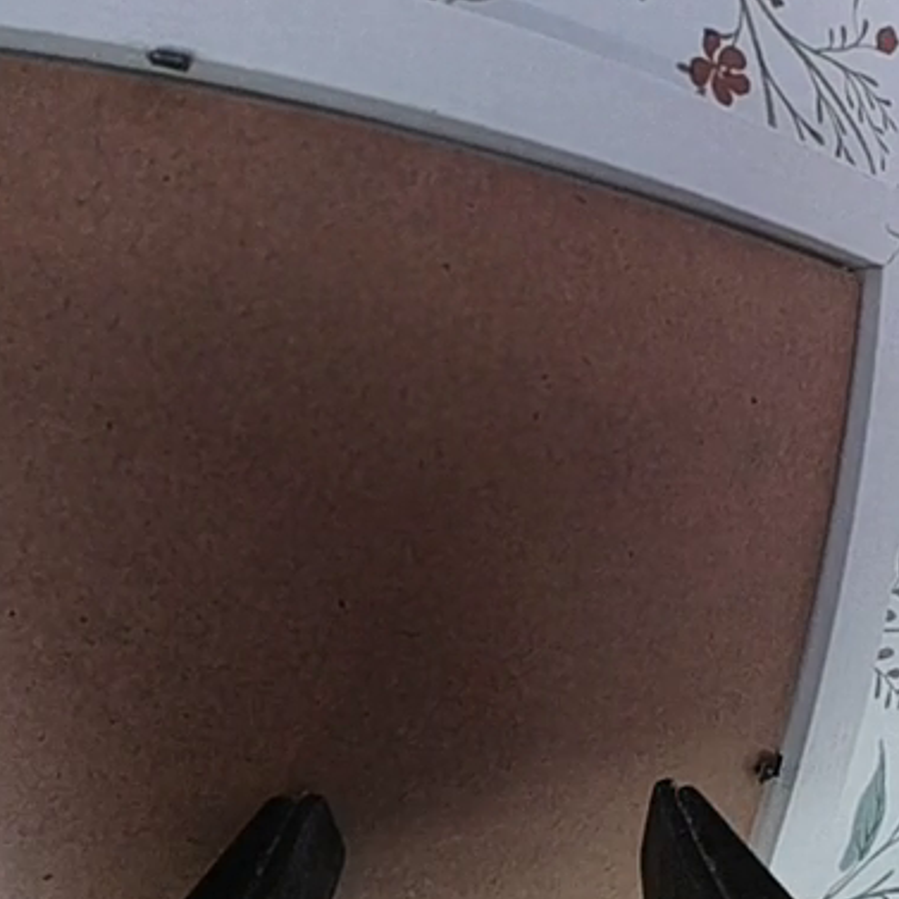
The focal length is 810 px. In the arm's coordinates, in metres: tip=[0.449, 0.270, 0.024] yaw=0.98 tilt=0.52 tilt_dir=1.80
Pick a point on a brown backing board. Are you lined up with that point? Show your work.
Brown backing board: at (187, 454)
Going straight down, the gripper lands at: (444, 785)
Gap right in the image ≈ -0.031 m
Gap up in the image ≈ 0.049 m
Image right, in the arm's axes = (cos(yaw), sin(yaw)) = (cos(0.98), sin(0.98)) = (0.557, 0.830)
Image up, in the arm's axes = (-sin(yaw), cos(yaw)) = (-0.830, 0.557)
Move = gap right × image right + gap up × image up = -0.031 × (0.557, 0.830) + 0.049 × (-0.830, 0.557) = (-0.058, 0.002) m
Target = tip + move = (0.449, 0.270) + (-0.058, 0.002) = (0.391, 0.272) m
Distance to move = √((-0.058)² + 0.002²) = 0.058 m
Lined up (within 0.02 m)? 0.058 ≥ 0.02, so no
